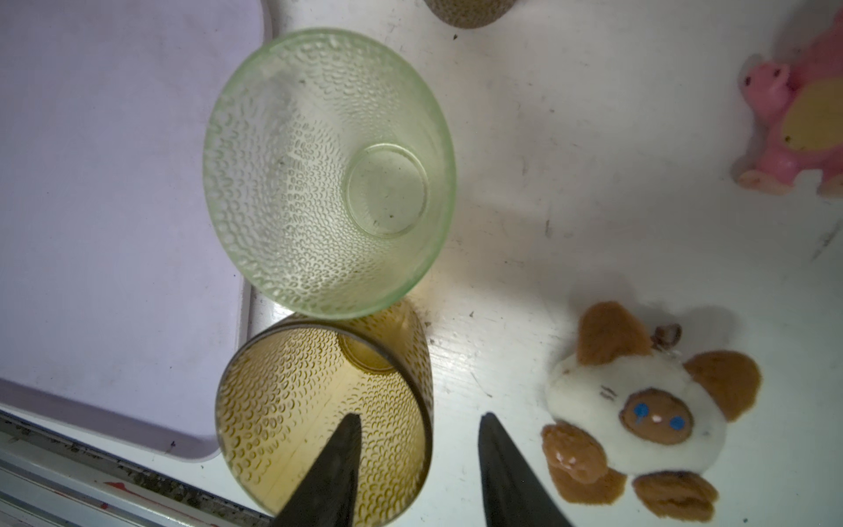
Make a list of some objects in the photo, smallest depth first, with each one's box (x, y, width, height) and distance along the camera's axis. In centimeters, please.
- amber glass cup: [216, 300, 217, 226], 12.4 cm
- white brown plush toy: [542, 302, 219, 219], 12.8 cm
- white plastic tray: [270, 0, 573, 527], 14.2 cm

